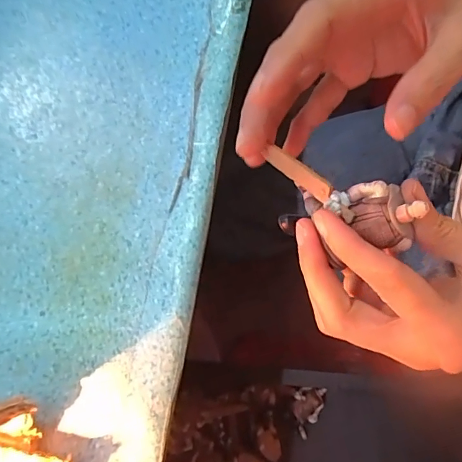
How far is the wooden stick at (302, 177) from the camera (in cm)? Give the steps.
Edges: (265, 149), (330, 195)
Actual size ≈ 3.5 cm
Size in the image = √((330 - 265)² + (195 - 149)²) = 80 px
Focal length ≈ 430 px
Distance from the camera = focal length · actual size / size in the image = 430 · 3.5 / 80 = 18.8 cm
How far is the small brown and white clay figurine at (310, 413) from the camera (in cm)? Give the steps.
Edges: (312, 387), (302, 439)
Actual size ≈ 6.3 cm
Size in the image = √((312 - 302)² + (439 - 387)²) = 53 px
Distance from the camera = focal length · actual size / size in the image = 430 · 6.3 / 53 = 51.1 cm
